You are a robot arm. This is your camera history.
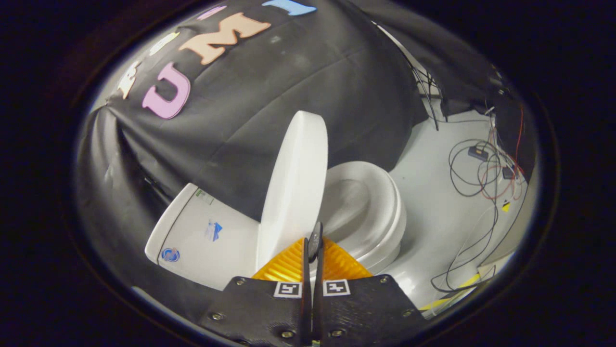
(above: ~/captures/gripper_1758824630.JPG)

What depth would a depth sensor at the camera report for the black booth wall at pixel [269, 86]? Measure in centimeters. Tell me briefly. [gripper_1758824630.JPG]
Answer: Maybe 52.8 centimetres.
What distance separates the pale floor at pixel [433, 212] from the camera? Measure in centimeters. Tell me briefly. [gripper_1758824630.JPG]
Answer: Close to 51.2 centimetres.
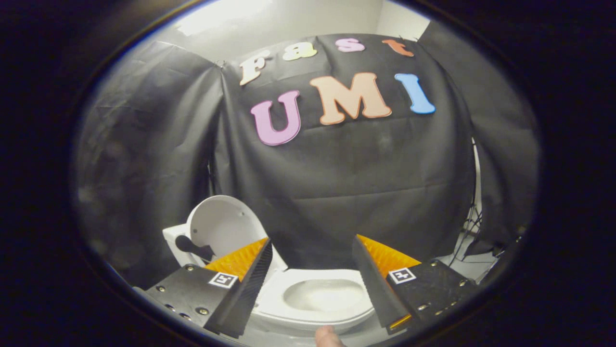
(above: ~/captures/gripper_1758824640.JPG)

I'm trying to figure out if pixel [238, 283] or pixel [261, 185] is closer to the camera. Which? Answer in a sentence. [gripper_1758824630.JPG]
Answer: Pixel [238, 283] is in front.
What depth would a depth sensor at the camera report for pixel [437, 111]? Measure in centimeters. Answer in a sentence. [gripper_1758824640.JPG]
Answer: Pixel [437, 111] sits about 56.4 centimetres away.
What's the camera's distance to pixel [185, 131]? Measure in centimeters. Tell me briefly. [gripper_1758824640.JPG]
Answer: Around 63.2 centimetres.
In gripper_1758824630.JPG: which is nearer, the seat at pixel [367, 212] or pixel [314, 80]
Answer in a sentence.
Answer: The seat at pixel [367, 212] is closer to the camera.
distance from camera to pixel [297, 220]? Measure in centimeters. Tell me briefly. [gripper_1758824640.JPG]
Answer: Somewhere near 81.3 centimetres.
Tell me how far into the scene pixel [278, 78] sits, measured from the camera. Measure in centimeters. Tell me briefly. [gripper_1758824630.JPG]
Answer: Somewhere near 51.0 centimetres.
